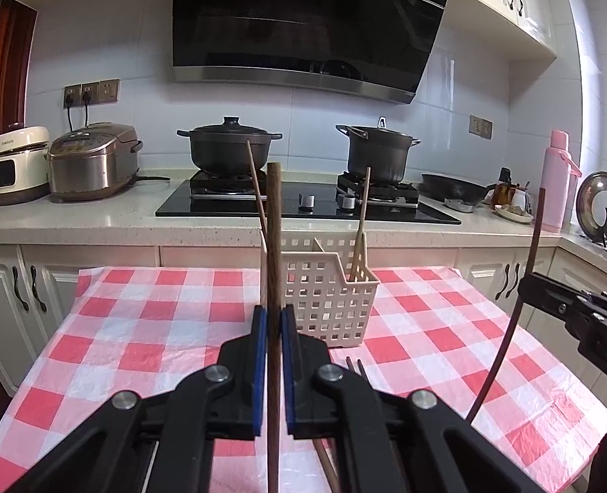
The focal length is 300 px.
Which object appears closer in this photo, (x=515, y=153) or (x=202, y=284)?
(x=202, y=284)

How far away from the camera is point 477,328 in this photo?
46.4 centimetres

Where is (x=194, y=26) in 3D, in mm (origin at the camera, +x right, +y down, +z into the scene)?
(-321, -689, 709)

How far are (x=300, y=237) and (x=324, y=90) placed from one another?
879mm

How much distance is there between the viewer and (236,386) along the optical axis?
0.07 meters

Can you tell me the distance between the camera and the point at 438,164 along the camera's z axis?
128.5 cm

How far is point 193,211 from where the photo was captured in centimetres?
61.7

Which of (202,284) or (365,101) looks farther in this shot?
(365,101)

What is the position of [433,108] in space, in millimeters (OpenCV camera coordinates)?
(606, -617, 1180)

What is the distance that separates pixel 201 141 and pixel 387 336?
0.63 metres

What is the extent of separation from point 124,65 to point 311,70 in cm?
70.7

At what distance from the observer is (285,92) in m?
1.03

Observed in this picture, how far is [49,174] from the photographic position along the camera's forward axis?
1.996ft

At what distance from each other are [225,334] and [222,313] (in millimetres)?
56

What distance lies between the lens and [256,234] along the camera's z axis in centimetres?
57.5

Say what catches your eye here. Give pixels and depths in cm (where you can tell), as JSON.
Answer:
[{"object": "white slotted basket", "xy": [330, 306], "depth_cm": 37.2}, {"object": "dark wooden chopstick", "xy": [273, 261]}, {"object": "red-and-white cloth", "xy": [138, 339], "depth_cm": 36.1}]

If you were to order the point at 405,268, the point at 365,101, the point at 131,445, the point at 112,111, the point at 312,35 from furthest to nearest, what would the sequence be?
the point at 365,101 → the point at 112,111 → the point at 312,35 → the point at 405,268 → the point at 131,445

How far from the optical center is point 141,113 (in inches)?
36.64
